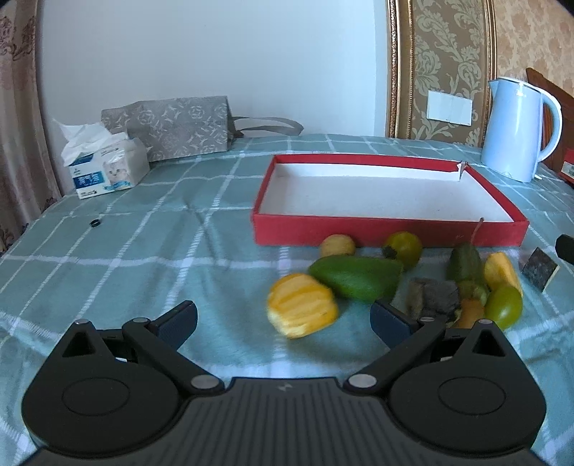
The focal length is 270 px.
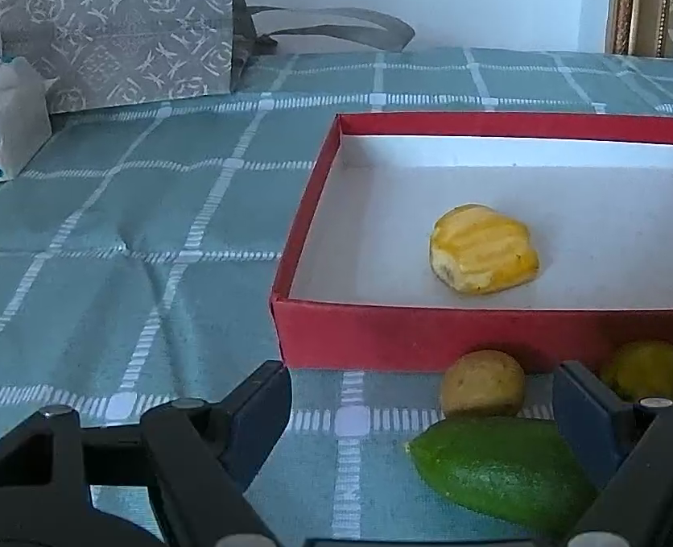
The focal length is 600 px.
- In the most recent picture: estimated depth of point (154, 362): 23.9 centimeters
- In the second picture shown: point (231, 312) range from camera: 26.5 centimeters
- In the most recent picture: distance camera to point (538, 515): 15.3 centimeters
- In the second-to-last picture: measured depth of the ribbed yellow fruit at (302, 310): 16.5 centimeters
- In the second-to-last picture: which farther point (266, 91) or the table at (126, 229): point (266, 91)
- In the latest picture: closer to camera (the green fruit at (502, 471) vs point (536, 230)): the green fruit at (502, 471)
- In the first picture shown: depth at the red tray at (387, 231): 23.2 centimeters
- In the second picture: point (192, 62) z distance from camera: 47.6 centimeters
